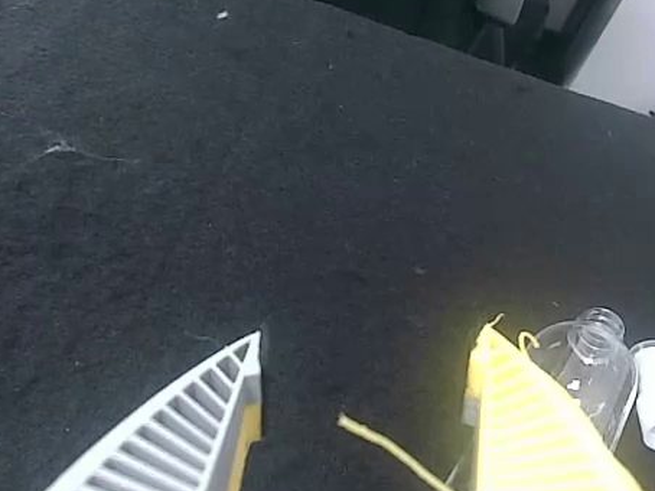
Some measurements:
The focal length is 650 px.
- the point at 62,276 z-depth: 10.5 in
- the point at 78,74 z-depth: 14.3 in
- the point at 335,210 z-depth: 12.9 in
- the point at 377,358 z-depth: 10.6 in
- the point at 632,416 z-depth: 10.8 in
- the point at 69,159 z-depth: 12.4 in
